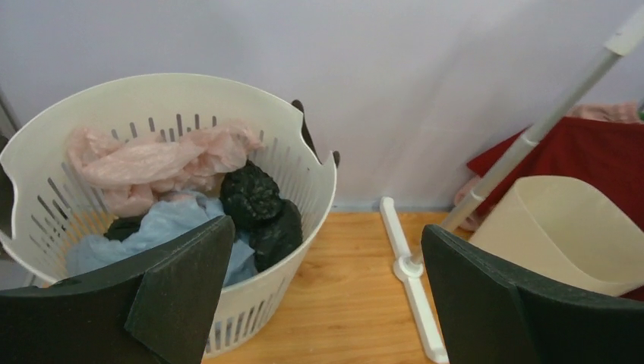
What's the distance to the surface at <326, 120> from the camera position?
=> 23.6 inches
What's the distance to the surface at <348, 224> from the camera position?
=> 29.6 inches
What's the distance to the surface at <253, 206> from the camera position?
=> 17.9 inches
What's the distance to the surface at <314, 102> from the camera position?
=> 22.4 inches
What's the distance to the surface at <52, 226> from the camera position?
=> 14.1 inches
